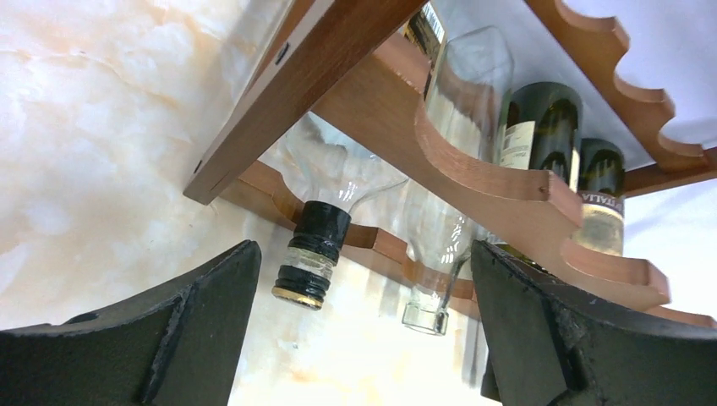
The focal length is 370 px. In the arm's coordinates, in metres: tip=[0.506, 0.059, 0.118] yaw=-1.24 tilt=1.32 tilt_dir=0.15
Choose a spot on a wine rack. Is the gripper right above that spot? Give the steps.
Wine rack: pixel (362, 90)
Where the gripper would land: (299, 274)
Gap right in the image ≈ -0.033 m (measured parallel to the ground, though from here the point appears right of the landing spot)
Gap up in the image ≈ 0.034 m
Image right, in the arm's axes = (cos(yaw), sin(yaw)) = (cos(-1.24), sin(-1.24)) = (0.325, -0.946)
Image up, in the arm's axes = (-sin(yaw), cos(yaw)) = (0.946, 0.325)
Move = gap right * image right + gap up * image up = -0.033 * (0.325, -0.946) + 0.034 * (0.946, 0.325) = (0.021, 0.042) m
Target = tip + move = (0.506, 0.059) + (0.021, 0.042) = (0.527, 0.101) m
Distance to move = sqrt(0.021^2 + 0.042^2) = 0.047 m
Lined up (within 0.02 m)? 0.047 >= 0.02, so no
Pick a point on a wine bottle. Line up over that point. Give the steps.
Wine bottle: pixel (601, 182)
Where the gripper would land: (299, 274)
Gap right in the image ≈ 0.321 m
Gap up in the image ≈ 0.130 m
Image right, in the arm's axes = (cos(yaw), sin(yaw)) = (cos(-1.24), sin(-1.24)) = (0.325, -0.946)
Image up, in the arm's axes = (-sin(yaw), cos(yaw)) = (0.946, 0.325)
Move = gap right * image right + gap up * image up = 0.321 * (0.325, -0.946) + 0.130 * (0.946, 0.325) = (0.227, -0.261) m
Target = tip + move = (0.506, 0.059) + (0.227, -0.261) = (0.733, -0.202) m
Distance to move = sqrt(0.227^2 + (-0.261)^2) = 0.346 m
Lined up to begin with (within 0.02 m)? 0.346 >= 0.02, so no
